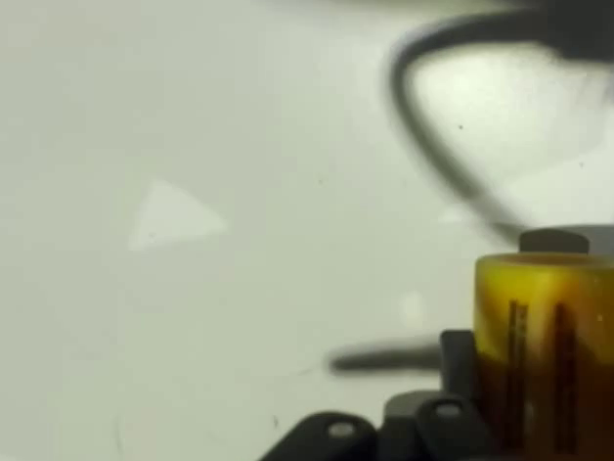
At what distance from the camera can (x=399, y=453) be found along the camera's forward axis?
0.387 feet

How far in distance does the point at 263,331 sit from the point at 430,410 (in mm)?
110

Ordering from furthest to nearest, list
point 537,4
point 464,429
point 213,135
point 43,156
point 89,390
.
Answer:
point 89,390 > point 43,156 > point 213,135 > point 537,4 > point 464,429

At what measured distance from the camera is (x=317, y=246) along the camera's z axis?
8.32 inches

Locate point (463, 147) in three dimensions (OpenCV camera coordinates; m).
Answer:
(0.041, -0.022, 0.186)

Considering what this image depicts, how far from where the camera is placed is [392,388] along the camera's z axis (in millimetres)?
213

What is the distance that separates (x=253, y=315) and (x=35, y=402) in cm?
10.2

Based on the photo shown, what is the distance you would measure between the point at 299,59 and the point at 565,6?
0.232 ft

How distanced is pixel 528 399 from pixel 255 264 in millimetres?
104

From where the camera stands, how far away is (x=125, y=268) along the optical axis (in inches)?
9.55

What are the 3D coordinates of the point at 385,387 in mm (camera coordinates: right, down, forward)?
(24, 47, 214)

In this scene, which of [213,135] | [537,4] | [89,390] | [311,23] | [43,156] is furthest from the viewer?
[89,390]

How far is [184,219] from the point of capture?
0.748ft

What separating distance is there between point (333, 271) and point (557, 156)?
73mm

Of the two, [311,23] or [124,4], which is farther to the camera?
[124,4]

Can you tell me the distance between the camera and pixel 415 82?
18.7 cm

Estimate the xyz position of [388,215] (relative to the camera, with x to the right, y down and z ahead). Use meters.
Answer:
(0.023, -0.004, 0.199)

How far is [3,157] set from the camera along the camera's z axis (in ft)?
0.821

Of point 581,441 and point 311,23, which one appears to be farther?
point 311,23

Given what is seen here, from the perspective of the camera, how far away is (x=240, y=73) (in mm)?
207

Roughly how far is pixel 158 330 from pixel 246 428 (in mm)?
43

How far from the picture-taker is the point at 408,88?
0.188 m
